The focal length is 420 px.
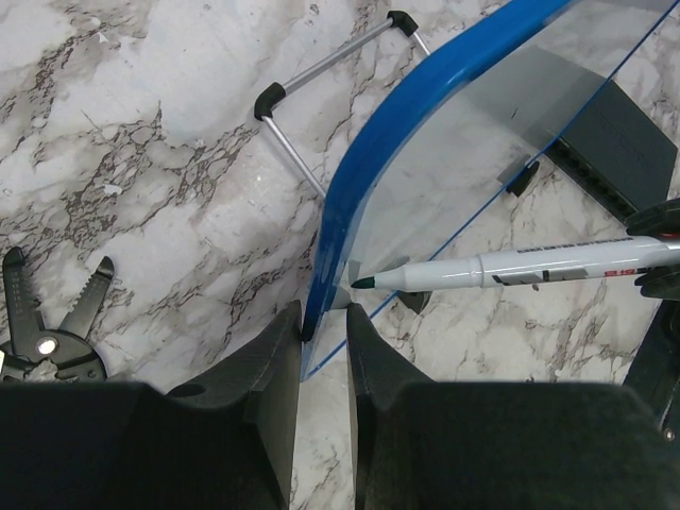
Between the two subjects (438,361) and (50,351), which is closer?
(50,351)

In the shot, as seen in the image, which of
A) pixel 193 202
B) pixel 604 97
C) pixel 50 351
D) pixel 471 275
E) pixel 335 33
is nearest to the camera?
pixel 471 275

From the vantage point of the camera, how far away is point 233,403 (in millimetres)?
63

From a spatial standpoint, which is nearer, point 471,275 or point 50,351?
point 471,275

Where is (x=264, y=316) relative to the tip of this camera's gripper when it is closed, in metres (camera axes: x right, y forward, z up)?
(-0.041, 0.101, -0.015)

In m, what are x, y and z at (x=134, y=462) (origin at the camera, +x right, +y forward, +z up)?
(-0.019, 0.037, -0.018)

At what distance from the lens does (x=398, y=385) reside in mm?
78

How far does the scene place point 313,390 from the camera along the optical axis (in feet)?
0.849

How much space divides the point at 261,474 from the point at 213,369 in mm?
24

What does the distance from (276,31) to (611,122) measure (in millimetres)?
311

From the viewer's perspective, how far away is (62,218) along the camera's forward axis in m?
0.211

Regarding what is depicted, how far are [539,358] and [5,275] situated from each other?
1.190 ft

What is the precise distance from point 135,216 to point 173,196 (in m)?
0.023

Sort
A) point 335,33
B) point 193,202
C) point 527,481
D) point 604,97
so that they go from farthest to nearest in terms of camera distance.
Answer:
1. point 604,97
2. point 335,33
3. point 193,202
4. point 527,481

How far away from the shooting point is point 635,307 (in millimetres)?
408

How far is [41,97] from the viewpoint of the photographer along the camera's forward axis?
214 millimetres

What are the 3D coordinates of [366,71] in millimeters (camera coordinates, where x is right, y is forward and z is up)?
(16, 300, 136)

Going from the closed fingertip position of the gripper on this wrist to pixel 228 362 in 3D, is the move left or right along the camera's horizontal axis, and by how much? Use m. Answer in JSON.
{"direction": "left", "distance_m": 0.019}

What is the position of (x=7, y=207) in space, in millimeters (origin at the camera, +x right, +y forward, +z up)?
(-165, 202, 26)

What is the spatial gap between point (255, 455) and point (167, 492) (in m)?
0.028

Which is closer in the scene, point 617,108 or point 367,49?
point 367,49

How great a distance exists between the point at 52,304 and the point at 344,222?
0.200m

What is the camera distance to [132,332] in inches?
8.63

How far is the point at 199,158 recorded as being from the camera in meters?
0.244

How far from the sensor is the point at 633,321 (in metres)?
0.404

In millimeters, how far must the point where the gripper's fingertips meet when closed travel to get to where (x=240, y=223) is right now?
122

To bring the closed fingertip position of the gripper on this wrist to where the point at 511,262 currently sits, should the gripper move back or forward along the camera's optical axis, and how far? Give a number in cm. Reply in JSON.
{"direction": "back", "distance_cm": 3.8}
